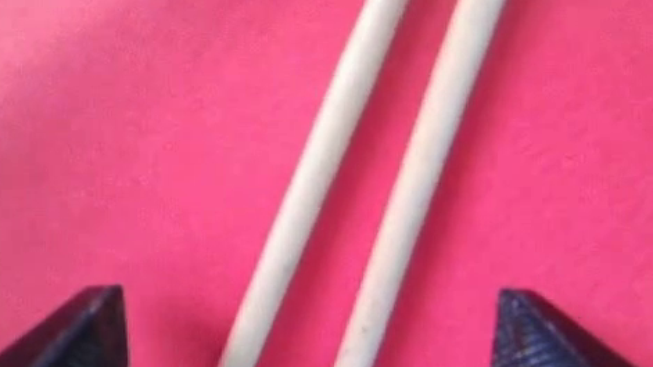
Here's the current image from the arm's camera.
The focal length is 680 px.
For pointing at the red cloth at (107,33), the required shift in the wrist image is up.
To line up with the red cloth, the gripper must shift left.
